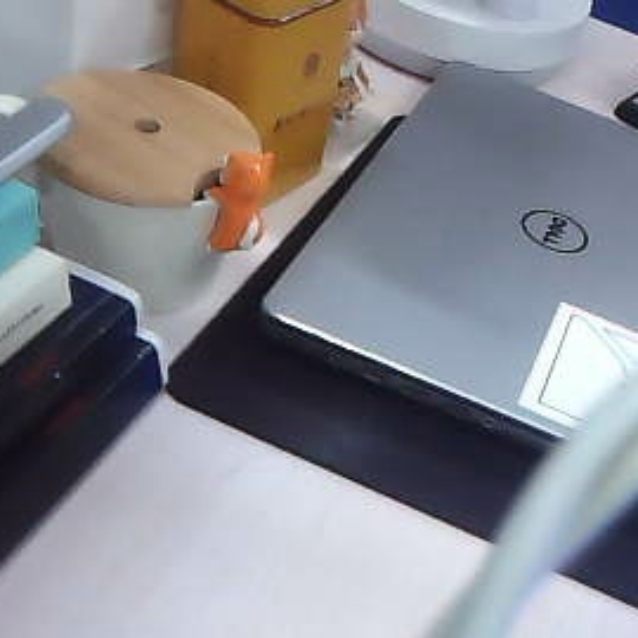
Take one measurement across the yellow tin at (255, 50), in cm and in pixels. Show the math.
Actual size ≈ 8.8 cm
Endpoints: (175, 39), (339, 62)
Size in the image = sqrt((339 - 175)^2 + (62 - 39)^2) = 166 px
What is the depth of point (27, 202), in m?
0.408
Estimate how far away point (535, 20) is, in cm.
76.2
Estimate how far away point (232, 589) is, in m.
0.415
